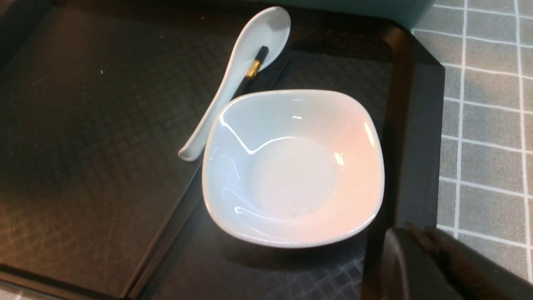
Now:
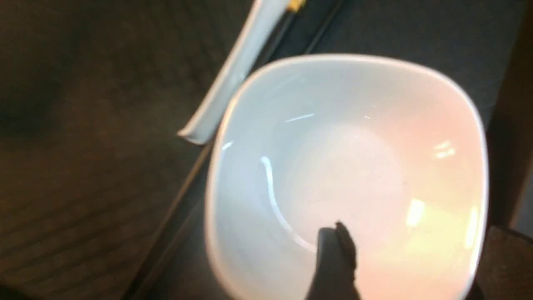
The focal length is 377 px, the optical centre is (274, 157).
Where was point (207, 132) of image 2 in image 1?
[196, 152]
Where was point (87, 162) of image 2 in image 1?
[108, 183]
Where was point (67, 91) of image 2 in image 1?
[94, 140]
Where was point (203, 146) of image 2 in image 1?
[194, 162]
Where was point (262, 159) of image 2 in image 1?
[237, 159]
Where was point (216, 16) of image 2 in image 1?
[199, 87]
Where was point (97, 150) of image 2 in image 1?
[116, 174]
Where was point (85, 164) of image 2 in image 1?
[107, 184]
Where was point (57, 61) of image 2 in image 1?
[88, 123]
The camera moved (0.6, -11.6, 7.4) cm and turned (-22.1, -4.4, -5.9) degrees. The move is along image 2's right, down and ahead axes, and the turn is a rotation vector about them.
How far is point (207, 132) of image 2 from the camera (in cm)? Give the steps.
Match in image 1: (196, 152)
Lens distortion: small
With the camera's turn undone = (196, 152) rotated by (22.1, 4.4, 5.9) degrees = (229, -8)
Disparity in y = -8 - 132 = -140 px
Pixels from centre = -8 - 157 = -165 px
Depth = (focal length * move down - pixels from centre * move ahead) / disparity = (377 * (-11.6) - (-165) * 7.4) / (-140) = (-4373.2 - (-1221)) / (-140) = -3152.2 / (-140) = 22.5 cm
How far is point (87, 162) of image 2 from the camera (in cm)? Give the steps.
Match in image 1: (108, 183)
Lens distortion: small
With the camera's turn undone = (108, 183) rotated by (22.1, 4.4, 5.9) degrees = (139, 18)
Disparity in y = 18 - 162 = -144 px
Pixels from centre = 18 - 157 = -139 px
Depth = (focal length * move down - pixels from centre * move ahead) / disparity = (377 * (-11.6) - (-139) * 7.4) / (-144) = (-4373.2 - (-1028.6)) / (-144) = -3344.6 / (-144) = 23.2 cm
